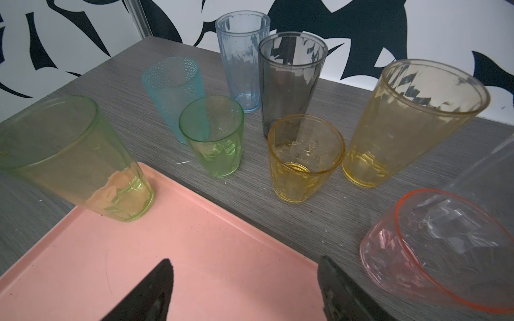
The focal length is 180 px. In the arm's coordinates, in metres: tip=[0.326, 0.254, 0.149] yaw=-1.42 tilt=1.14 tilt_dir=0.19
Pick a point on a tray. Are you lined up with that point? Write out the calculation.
Tray: pixel (243, 278)
Where the gripper would land if it went straight down: (253, 290)
Error right in the image ≈ -0.012 m
Error up in the image ≈ 0.011 m
Image right, in the arm's axes = (cos(yaw), sin(yaw)) = (cos(-1.42), sin(-1.42)) = (0.150, -0.989)
Image up, in the arm's axes = (-sin(yaw), cos(yaw)) = (0.989, 0.150)
Move = error right * image right + error up * image up = -0.012 * (0.150, -0.989) + 0.011 * (0.989, 0.150) = (0.009, 0.014) m
Goal = tip + move = (0.326, 0.254) + (0.009, 0.014) = (0.335, 0.268) m
Length of the move = sqrt(0.009^2 + 0.014^2) = 0.017 m
Lined up (within 0.02 m)? 0.017 < 0.02, so yes
